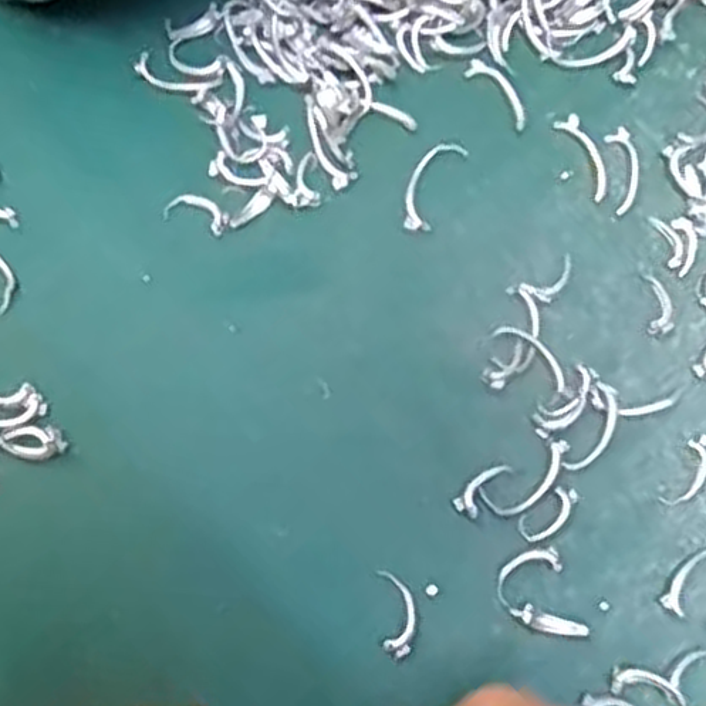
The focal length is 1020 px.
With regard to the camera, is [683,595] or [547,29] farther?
[547,29]

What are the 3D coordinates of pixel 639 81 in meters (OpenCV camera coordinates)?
(0.099, -0.094, 0.358)

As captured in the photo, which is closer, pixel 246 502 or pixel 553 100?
pixel 246 502

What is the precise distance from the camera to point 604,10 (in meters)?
0.362

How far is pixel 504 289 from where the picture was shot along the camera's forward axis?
0.337 meters

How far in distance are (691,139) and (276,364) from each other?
0.160m

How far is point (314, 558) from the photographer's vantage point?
31.3 centimetres

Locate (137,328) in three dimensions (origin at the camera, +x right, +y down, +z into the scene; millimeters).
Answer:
(-70, -8, 329)

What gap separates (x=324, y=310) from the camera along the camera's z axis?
33.5cm

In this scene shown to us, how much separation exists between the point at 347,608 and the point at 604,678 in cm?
7.8

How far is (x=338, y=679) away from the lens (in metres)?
0.302

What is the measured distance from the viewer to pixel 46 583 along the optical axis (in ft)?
1.007

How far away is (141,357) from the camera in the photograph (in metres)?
0.326

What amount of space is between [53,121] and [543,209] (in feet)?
0.558

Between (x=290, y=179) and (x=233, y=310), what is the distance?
4.8 cm

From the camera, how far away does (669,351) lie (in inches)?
13.16

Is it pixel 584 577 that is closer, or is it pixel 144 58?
pixel 584 577

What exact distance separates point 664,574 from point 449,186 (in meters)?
0.141

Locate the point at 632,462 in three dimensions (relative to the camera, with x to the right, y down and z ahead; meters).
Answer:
(0.087, 0.034, 0.325)

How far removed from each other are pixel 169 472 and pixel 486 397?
4.04 inches

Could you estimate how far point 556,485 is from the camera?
12.62 inches
